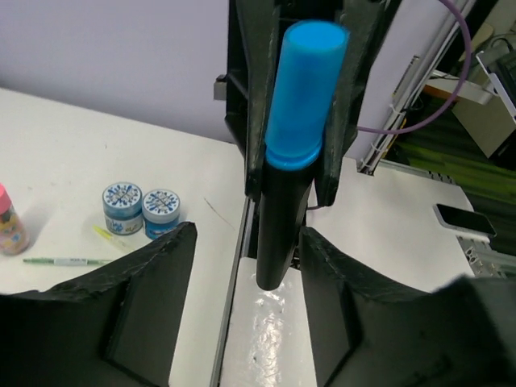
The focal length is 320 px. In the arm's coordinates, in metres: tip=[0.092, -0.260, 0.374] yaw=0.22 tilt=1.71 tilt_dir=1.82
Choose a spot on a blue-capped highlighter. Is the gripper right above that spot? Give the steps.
Blue-capped highlighter: pixel (314, 46)
Where the gripper would land: (245, 231)
Error right in the image ≈ -0.001 m
Error up in the image ≈ -0.021 m (measured parallel to the ground, though from here the point appears above the landing spot)
Image right, in the arm's axes = (cos(yaw), sin(yaw)) = (cos(0.22), sin(0.22)) = (0.976, 0.218)
Image up, in the arm's axes = (-sin(yaw), cos(yaw)) = (-0.218, 0.976)
Move = error right × image right + error up × image up = -0.001 × (0.976, 0.218) + (-0.021) × (-0.218, 0.976) = (0.004, -0.021) m
New position = tip + move = (0.092, -0.260) + (0.004, -0.021) = (0.096, -0.281) m
Distance to move = √(0.004² + (-0.021)²) = 0.021 m
Lined up (within 0.02 m)? 0.021 ≥ 0.02, so no
